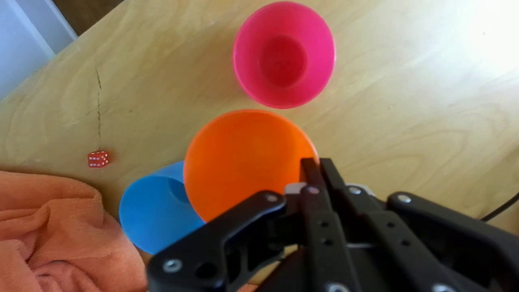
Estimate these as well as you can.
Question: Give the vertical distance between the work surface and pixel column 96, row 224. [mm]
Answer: 30 mm

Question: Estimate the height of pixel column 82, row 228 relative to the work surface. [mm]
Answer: 43 mm

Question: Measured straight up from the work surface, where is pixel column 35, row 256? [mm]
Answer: 49 mm

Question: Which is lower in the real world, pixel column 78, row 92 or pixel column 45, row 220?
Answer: pixel column 78, row 92

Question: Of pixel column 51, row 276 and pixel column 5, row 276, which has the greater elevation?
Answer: pixel column 5, row 276

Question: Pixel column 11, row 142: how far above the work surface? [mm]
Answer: 0 mm

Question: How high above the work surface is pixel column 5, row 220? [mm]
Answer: 33 mm

